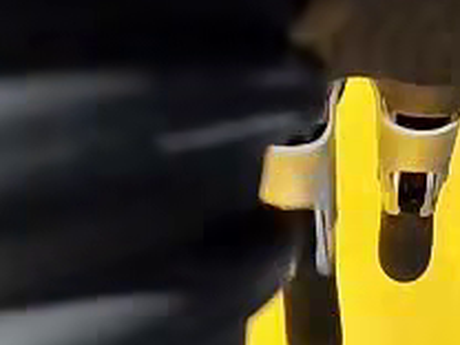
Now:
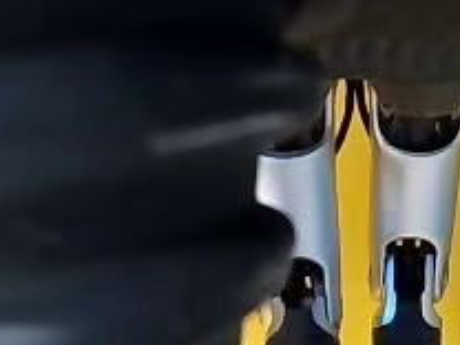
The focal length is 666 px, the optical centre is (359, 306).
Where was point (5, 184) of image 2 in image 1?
on the gripper
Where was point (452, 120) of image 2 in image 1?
on the gripper
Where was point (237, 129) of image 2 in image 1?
on the gripper
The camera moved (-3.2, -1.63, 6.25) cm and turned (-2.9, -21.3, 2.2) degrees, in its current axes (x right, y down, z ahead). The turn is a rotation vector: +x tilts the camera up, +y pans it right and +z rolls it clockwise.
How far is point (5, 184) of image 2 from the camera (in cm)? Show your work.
Same point in image 1: it moves with the camera, so can't triangulate
Depth by eye ≈ 4.4 cm
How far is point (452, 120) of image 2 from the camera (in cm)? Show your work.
Same point in image 1: it moves with the camera, so can't triangulate
Depth by eye ≈ 11.1 cm
